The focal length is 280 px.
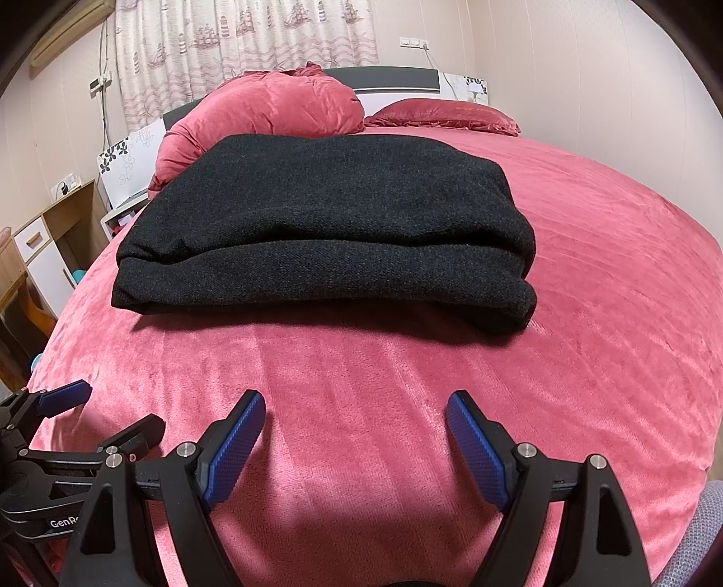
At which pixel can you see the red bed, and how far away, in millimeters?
(587,316), 148 millimeters

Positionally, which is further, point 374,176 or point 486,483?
point 374,176

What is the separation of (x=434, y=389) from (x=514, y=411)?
4.3 centimetres

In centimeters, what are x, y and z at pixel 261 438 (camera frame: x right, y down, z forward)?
(-4.4, 5.8, 11.7)

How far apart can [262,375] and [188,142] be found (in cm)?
101.2

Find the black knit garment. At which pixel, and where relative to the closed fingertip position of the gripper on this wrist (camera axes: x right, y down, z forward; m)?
(325, 235), offset (-0.017, -0.079, 0.014)

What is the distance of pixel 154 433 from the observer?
0.109 m

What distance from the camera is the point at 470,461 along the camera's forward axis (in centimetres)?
8.3

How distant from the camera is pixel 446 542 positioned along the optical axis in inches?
3.03

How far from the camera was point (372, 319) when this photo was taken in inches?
6.55

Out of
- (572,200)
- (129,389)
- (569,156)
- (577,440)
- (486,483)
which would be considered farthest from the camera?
(569,156)

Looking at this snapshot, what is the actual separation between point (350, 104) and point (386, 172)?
0.993 m

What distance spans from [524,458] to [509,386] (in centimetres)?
6.7

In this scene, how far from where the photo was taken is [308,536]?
84 mm

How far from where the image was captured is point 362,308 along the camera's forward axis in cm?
17.3

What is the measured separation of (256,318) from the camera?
17.2 centimetres

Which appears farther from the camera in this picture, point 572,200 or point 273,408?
point 572,200

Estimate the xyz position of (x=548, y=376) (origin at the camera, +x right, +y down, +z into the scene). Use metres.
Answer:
(0.106, 0.034, 0.124)

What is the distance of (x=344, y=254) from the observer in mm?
135
